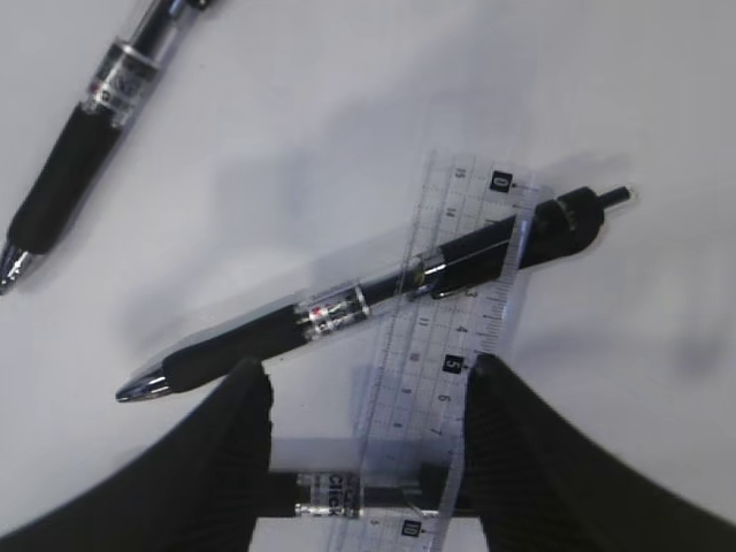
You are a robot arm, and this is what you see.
The forward offset of the black pen at (139, 54) from the gripper's fingertips along the gripper's pointing direction is 46 millimetres.
In the wrist camera view, aligning the jaws with the black pen at (139, 54) takes a move of 53 millimetres to the left and 60 millimetres up.
